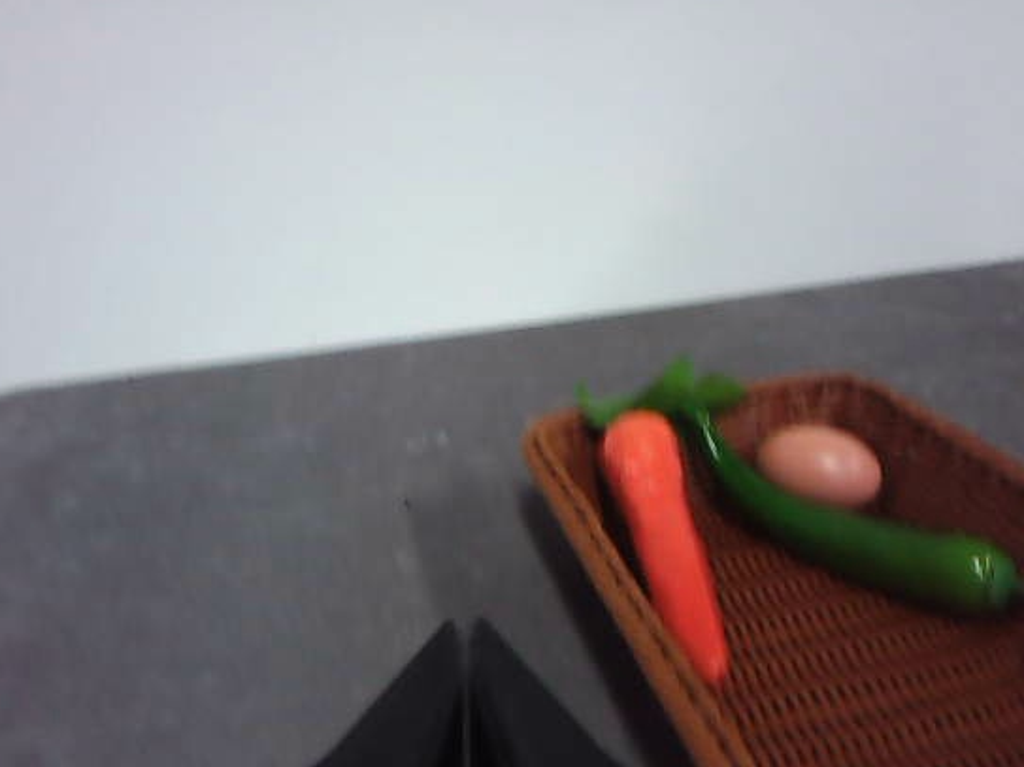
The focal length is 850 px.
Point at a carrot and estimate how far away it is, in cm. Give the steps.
Position in the image: (638, 451)
Edges: (637, 557), (699, 541)
Size in the image = √((699 − 637)² + (557 − 541)²) = 64 px
True size ≈ 2.8 cm
Distance = focal length × true size / size in the image = 850 × 2.8 / 64 = 37.2 cm
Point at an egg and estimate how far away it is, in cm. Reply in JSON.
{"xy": [823, 464], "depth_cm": 42.2}
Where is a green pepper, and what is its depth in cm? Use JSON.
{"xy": [957, 573], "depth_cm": 34.2}
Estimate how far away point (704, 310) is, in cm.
77.5
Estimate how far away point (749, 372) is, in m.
0.641
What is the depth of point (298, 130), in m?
0.677
